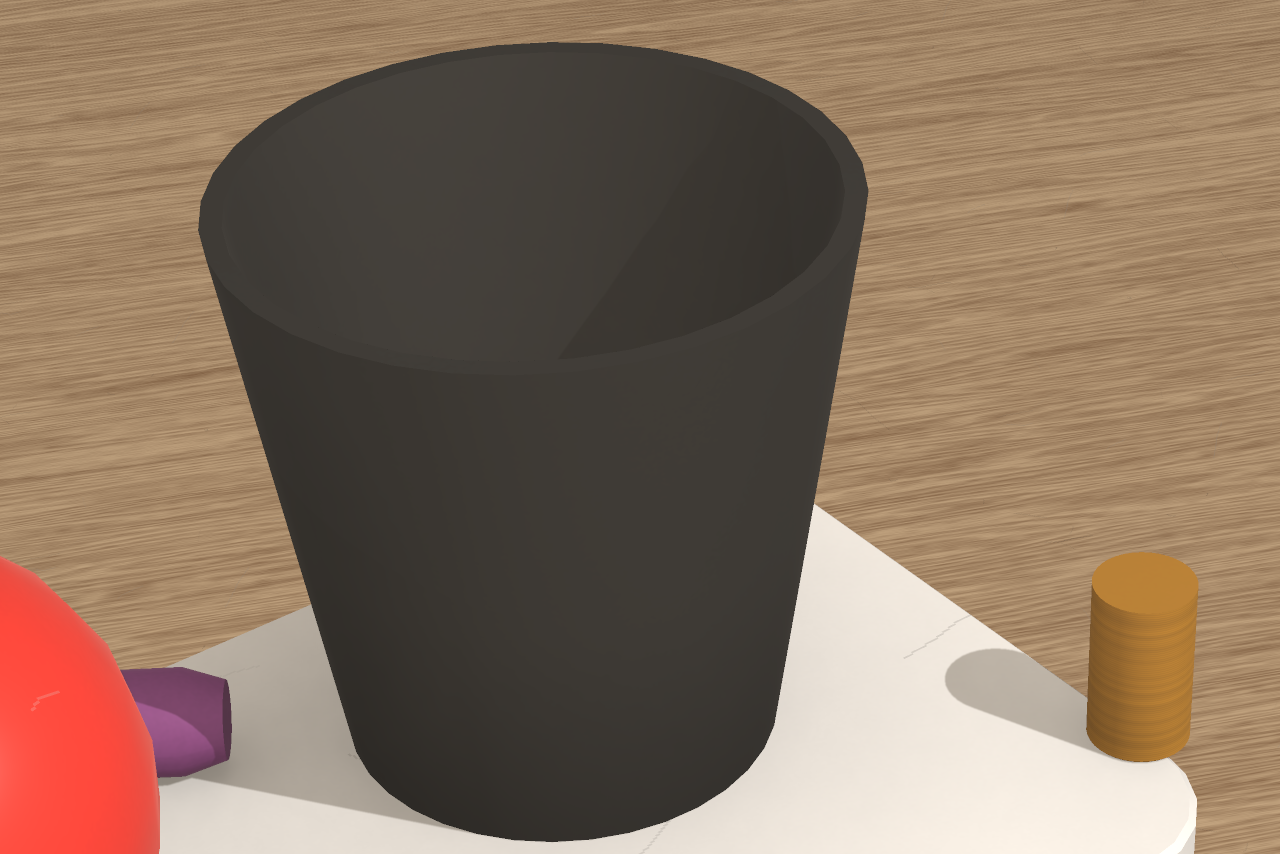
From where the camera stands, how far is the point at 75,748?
16.86 inches

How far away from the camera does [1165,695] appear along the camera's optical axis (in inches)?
19.54

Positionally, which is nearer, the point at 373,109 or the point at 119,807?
the point at 119,807

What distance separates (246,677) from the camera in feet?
1.73

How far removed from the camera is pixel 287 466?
0.47 m

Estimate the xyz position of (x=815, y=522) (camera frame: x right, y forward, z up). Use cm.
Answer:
(2.6, 55.3, -1.4)

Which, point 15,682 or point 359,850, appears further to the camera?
point 359,850

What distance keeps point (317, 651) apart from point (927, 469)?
221.8cm

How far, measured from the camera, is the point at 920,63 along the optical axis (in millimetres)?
3274

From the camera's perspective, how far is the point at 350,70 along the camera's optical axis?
10.832ft

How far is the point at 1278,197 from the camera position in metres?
3.05

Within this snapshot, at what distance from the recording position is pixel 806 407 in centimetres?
46.6

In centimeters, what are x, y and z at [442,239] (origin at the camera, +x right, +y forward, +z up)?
(-2.8, 51.4, 2.6)

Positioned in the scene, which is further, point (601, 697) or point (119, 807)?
point (601, 697)

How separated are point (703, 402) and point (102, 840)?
0.292 ft

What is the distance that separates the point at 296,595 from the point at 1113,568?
215.4cm

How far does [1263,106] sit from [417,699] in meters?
2.78

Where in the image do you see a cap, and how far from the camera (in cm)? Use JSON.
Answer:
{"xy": [1141, 656], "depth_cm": 49.2}
